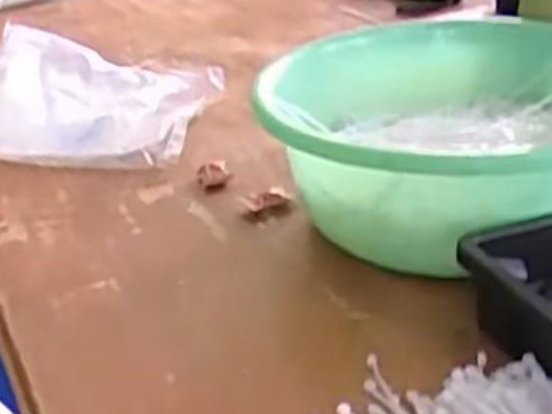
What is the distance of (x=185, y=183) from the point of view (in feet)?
2.72

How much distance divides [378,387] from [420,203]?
13.1cm

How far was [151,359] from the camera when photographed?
0.58 metres

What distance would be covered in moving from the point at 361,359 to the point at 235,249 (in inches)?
6.80

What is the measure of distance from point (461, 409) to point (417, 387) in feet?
0.12

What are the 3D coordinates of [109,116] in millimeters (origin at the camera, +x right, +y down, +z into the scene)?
(-165, -90, 894)

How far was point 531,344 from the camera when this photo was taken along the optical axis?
50.7cm

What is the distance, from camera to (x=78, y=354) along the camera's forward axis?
0.59m

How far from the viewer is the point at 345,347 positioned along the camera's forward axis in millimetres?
574

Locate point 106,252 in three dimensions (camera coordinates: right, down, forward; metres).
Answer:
(-0.135, 0.036, 0.717)

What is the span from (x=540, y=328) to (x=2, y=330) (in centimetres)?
37.6

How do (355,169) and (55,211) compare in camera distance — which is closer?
(355,169)

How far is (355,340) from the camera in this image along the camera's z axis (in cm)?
57.7

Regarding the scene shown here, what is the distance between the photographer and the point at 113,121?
89.6 cm

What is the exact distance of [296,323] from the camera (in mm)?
603

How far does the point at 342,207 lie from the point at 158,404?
202 millimetres

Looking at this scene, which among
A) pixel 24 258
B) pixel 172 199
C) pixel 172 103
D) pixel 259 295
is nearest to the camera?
pixel 259 295

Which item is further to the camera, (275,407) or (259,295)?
(259,295)

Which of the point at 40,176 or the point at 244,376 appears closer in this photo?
the point at 244,376

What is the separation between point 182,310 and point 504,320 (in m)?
0.23

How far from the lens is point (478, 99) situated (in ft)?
2.61

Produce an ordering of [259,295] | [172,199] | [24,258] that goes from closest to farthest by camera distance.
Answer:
[259,295] < [24,258] < [172,199]

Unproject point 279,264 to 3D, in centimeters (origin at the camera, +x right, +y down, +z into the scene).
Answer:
(0.3, 4.3, 68.0)
